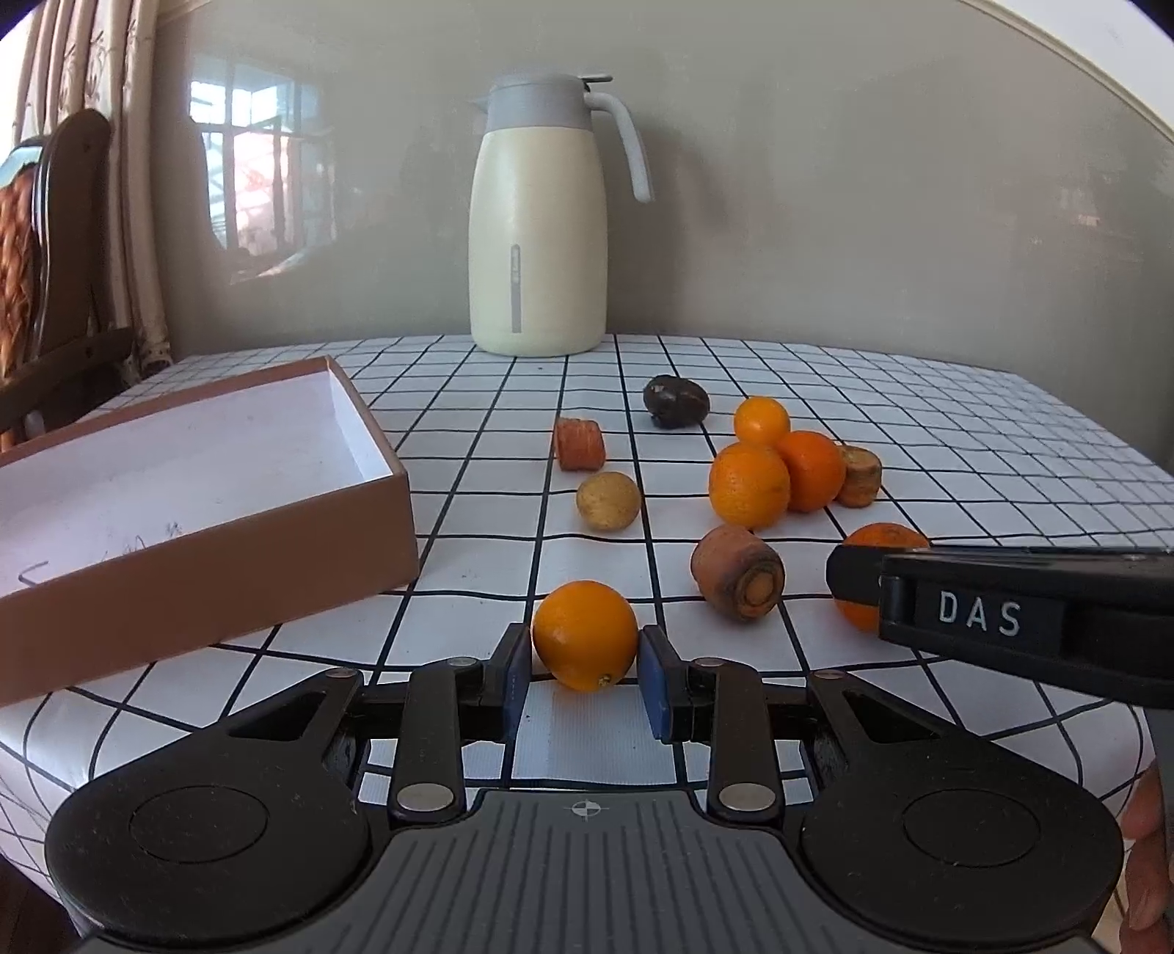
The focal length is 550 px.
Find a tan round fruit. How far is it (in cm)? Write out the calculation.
Position in the image: (605, 498)
Opposite edges: (575, 501), (641, 501)
Span in the image = 641 - 575 = 66 px
True span: about 2.8 cm
Distance from the camera = focal length * true span / span in the image = 550 * 2.8 / 66 = 23.3 cm
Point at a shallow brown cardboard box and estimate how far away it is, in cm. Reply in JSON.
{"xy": [315, 555], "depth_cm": 17.7}
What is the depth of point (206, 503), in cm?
24.9
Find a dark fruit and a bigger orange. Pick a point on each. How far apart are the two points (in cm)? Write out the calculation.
Dark fruit: pixel (679, 402), depth: about 33.0 cm
Bigger orange: pixel (585, 627), depth: about 14.0 cm
Gap across the image: about 11.2 cm
Depth gap = 33.0 - 14.0 = 19.0 cm
Straight-line distance = sqrt(gap across the image^2 + depth gap^2) = sqrt(11.2^2 + 19.0^2) = 22.1 cm
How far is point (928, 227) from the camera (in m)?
0.52
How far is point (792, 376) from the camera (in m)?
0.46
